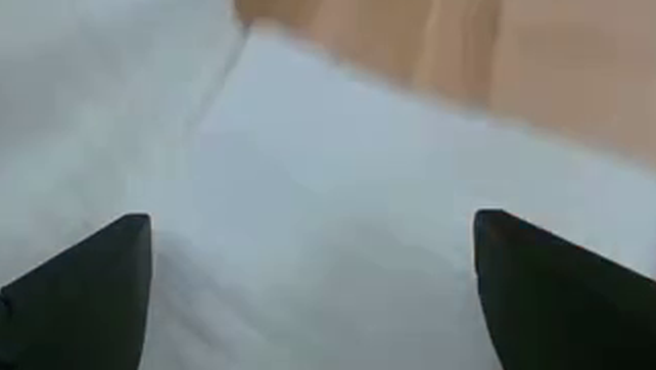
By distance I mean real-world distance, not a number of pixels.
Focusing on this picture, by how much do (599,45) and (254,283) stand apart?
0.100 m

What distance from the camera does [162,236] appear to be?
0.135 metres

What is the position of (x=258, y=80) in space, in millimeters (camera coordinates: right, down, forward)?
(-17, -25, 155)

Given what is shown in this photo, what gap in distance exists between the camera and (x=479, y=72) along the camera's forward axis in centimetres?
15.8

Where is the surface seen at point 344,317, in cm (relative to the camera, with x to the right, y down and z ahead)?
(0.3, 2.5, 12.9)

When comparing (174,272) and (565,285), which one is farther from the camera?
(174,272)

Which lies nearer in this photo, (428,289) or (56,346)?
(56,346)

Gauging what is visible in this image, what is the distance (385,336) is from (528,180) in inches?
1.80

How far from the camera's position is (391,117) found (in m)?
0.152

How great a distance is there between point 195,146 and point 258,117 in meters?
0.016

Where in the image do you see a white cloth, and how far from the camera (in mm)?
(278, 225), 138 mm

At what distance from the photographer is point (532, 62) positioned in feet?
0.524

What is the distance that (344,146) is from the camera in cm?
14.7

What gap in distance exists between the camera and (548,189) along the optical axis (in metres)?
0.144

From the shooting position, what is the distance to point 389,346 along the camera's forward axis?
12.7cm

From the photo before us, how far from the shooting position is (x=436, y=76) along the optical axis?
15.8 centimetres

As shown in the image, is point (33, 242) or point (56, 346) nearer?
point (56, 346)

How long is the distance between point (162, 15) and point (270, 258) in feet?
0.214
